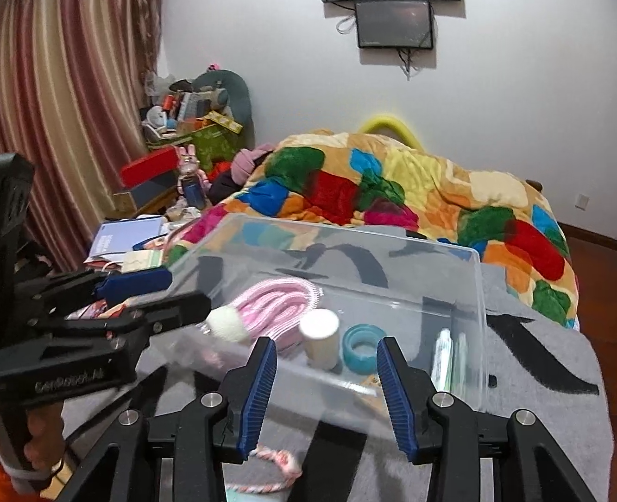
Determine whether the spot at (216, 108) or the spot at (551, 295) is closer to the camera. Return JSON.
=> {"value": "spot at (551, 295)"}
Please verify whether the lens is less than 90 centimetres from the spot at (465, 141). Return JSON.
=> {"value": false}
The spot at (507, 123) is how far from the camera (cm)? Return JSON.
=> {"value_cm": 118}
If I'm looking through this camera, how far away is the spot at (437, 244) (cm)? Return JSON.
=> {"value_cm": 24}
quick check: the spot at (290, 41) or the spot at (369, 32) closer to cam? Return JSON.
=> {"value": "spot at (369, 32)"}
Find the real distance, not the image one, between the spot at (290, 41) and the spot at (551, 295). Use cm. Return JSON.
=> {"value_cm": 177}
How far apart, point to point, are the spot at (507, 123) and the spot at (465, 141) (cm)? Return JSON.
=> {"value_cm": 29}
Calculate the distance from the spot at (216, 108) to the spot at (437, 244). Use cm. Return JSON.
=> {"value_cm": 180}
